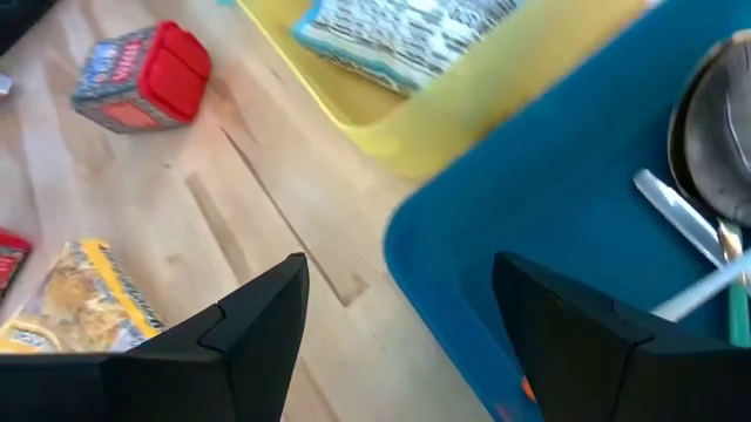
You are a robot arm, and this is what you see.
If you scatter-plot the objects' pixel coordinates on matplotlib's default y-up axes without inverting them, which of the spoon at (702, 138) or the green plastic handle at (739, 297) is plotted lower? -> the spoon
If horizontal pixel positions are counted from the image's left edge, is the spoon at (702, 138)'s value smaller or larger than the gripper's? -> larger
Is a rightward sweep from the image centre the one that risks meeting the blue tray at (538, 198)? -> yes
